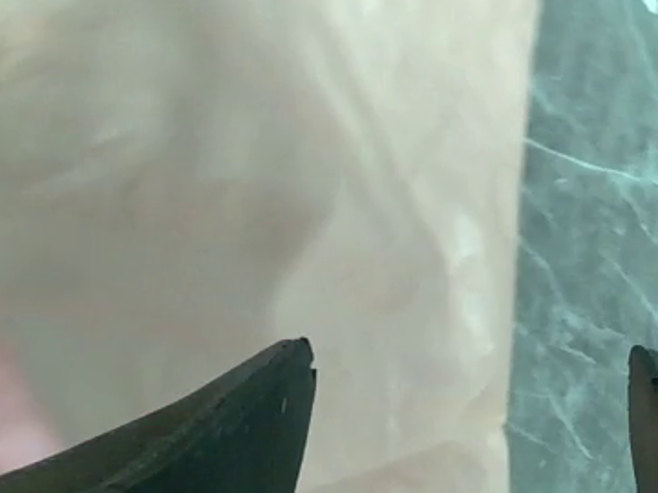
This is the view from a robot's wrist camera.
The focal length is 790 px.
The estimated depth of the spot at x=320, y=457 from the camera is thirty centimetres.
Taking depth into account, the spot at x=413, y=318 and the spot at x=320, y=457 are six centimetres apart.
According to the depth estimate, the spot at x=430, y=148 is thirty-two centimetres from the camera.
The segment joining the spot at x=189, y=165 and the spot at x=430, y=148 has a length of nine centimetres.
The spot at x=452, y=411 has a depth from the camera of thirty-one centimetres.
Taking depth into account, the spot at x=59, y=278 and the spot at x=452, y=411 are fifteen centimetres apart.
